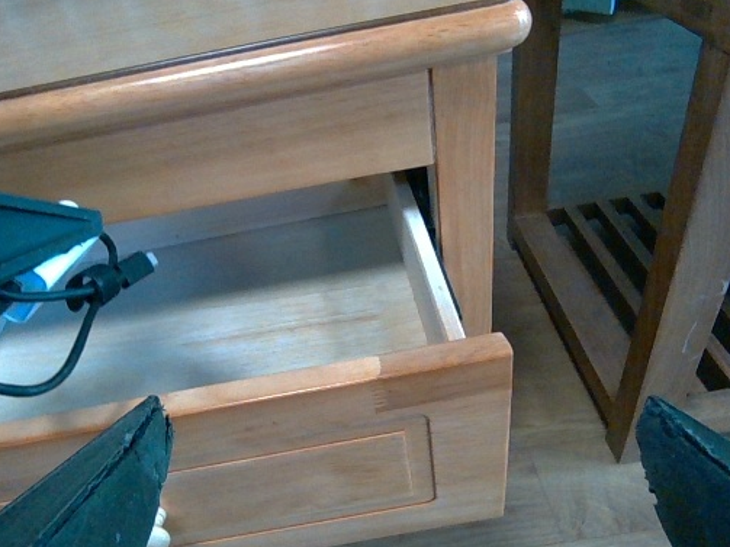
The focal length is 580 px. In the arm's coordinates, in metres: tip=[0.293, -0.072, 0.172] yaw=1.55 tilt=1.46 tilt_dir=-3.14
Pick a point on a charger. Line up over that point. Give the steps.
Charger: at (45, 274)
Where the gripper would land: below the image
Offset right in the image ≈ -0.144 m
Offset up in the image ≈ 0.129 m
Image right, in the arm's axes = (cos(yaw), sin(yaw)) = (cos(1.55), sin(1.55)) = (0.021, 1.000)
Image up, in the arm's axes = (-sin(yaw), cos(yaw)) = (-1.000, 0.021)
Move = offset right · image right + offset up · image up = -0.144 · (0.021, 1.000) + 0.129 · (-1.000, 0.021) = (-0.132, -0.141) m
Goal = tip + move = (0.293, -0.072) + (-0.132, -0.141) = (0.161, -0.213) m
Length of the move = √((-0.132)² + (-0.141)²) = 0.193 m
Lined up already (within 0.02 m)? 0.193 ≥ 0.02, so no
